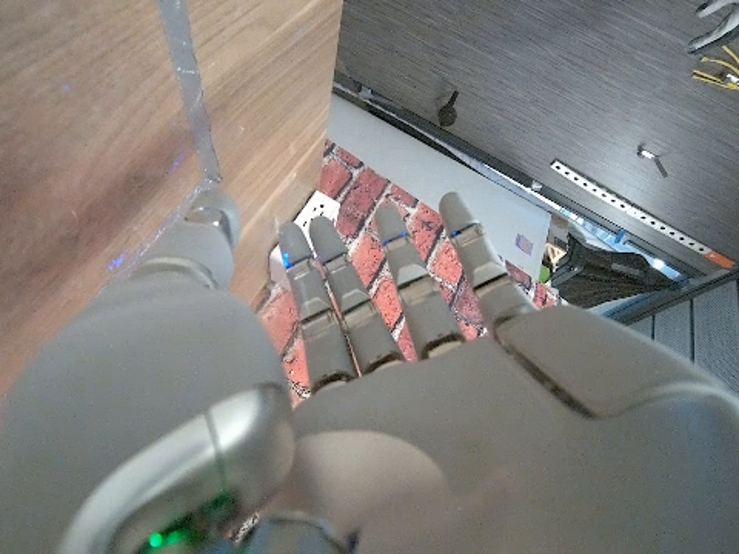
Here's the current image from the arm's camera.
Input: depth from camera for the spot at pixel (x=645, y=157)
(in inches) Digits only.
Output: 56.9
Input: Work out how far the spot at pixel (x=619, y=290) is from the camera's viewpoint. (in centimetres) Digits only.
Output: 181.6
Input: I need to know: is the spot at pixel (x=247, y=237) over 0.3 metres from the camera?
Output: Yep.
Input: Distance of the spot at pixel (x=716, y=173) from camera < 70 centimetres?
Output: Nope.
